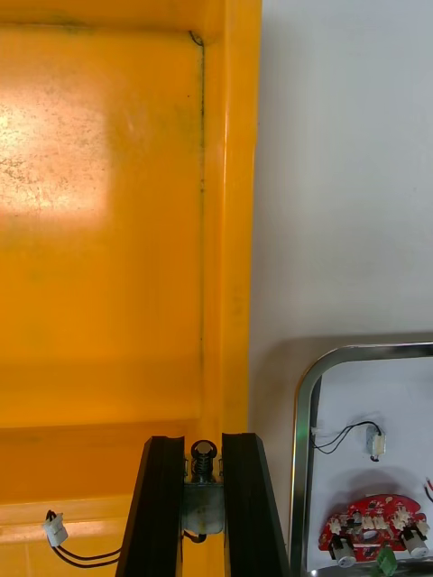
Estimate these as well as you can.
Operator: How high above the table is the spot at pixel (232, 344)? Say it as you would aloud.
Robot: sixty-eight millimetres
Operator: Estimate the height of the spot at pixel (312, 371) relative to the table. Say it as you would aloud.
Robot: twenty-eight millimetres
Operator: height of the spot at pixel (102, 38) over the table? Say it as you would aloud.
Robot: zero millimetres
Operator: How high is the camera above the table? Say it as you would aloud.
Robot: two hundred forty-six millimetres
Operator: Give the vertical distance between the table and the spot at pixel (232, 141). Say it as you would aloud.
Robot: sixty-nine millimetres
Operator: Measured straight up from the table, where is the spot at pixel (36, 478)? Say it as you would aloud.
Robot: forty-nine millimetres
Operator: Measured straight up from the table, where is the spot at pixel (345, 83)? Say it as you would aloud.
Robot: zero millimetres
